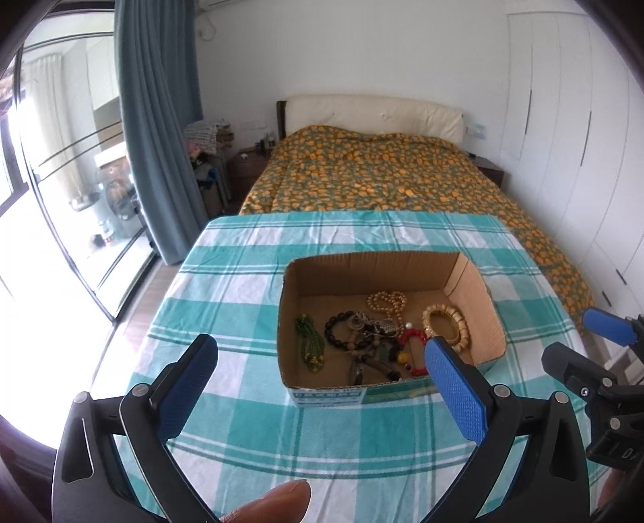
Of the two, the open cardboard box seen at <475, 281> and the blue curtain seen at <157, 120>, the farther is the blue curtain.
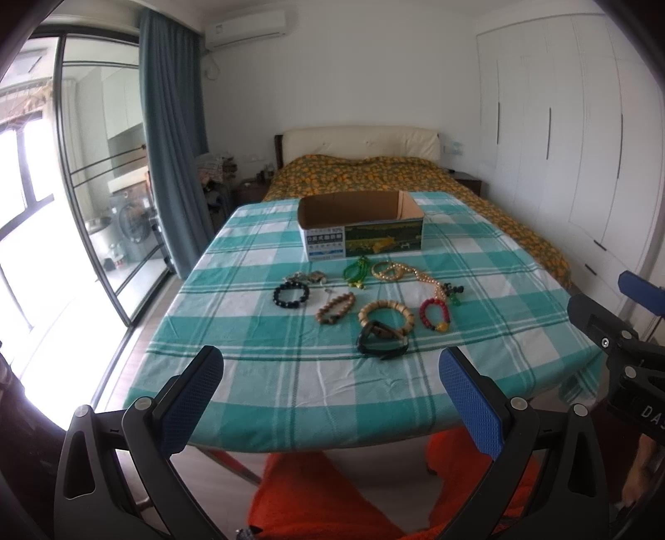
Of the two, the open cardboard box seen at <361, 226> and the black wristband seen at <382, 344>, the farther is the open cardboard box.
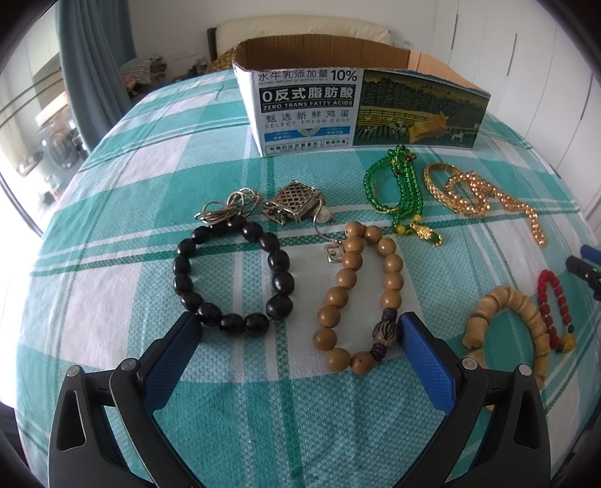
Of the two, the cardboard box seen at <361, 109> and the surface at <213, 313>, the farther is the cardboard box seen at <361, 109>.
